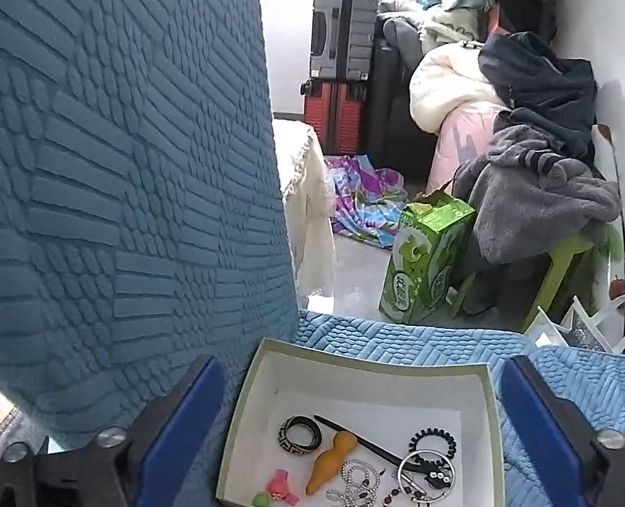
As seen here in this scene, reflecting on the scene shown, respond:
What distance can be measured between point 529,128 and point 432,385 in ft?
2.447

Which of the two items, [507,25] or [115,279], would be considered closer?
[115,279]

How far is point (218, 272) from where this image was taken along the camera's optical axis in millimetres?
300

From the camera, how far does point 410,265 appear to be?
930mm

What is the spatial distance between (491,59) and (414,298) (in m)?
0.731

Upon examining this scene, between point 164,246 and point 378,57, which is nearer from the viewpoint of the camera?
point 164,246

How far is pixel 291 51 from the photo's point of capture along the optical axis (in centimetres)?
195.9

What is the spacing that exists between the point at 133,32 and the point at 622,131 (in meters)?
1.179

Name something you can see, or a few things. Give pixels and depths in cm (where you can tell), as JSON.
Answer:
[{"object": "bead chain", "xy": [354, 489]}, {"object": "black coil tie", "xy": [433, 439]}, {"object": "shallow box", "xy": [366, 366], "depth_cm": 37.3}, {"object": "green carton", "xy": [425, 256], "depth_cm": 87.7}, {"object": "green stool", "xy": [559, 275], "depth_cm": 73.9}, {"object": "black patterned ring", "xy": [299, 433]}]

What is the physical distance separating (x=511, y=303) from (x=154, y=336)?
1.151m

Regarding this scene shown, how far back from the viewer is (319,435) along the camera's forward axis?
0.402 m

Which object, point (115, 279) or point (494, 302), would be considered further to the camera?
point (494, 302)

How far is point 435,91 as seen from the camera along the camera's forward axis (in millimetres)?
1126

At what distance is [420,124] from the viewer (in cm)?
124.2

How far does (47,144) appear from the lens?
12.8cm

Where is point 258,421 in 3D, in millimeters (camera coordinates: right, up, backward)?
(-62, -179, -381)

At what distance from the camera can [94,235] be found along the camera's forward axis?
16.2 centimetres

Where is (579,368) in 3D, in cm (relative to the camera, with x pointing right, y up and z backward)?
(38.8, -17.3, -44.4)
